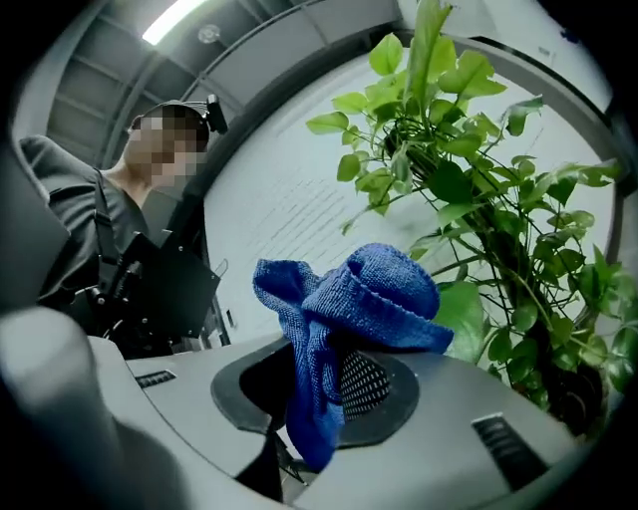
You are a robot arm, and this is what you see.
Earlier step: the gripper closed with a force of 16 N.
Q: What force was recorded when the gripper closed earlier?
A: The gripper closed with a force of 16 N.
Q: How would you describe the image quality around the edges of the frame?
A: Dark and distorted, with heavy vignetting.
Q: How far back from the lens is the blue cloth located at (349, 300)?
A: 78 millimetres.
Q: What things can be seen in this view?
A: A blue cloth, a leafy green plant, a whiteboard, a desk and a person wearing a head-mounted device are in view.
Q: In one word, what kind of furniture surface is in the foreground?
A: Desk
